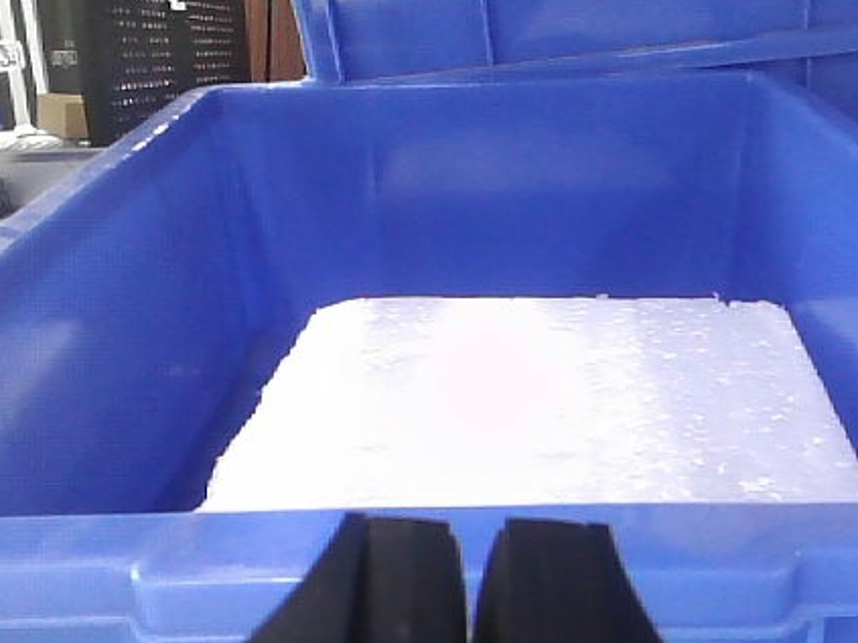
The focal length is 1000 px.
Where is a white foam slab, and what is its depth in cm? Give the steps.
Position in the image: (540, 402)
Edge pixels: (258, 405), (828, 396)
Size in pixels = √((828 − 258)² + (405 − 396)²) = 570 px
Actual size ≈ 23.8 cm
Distance from the camera = focal length × actual size ÷ size in pixels = 1000 × 23.8 ÷ 570 = 41.8 cm
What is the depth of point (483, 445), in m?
0.392
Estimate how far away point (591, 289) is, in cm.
63.7
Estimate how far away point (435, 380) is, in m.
0.446
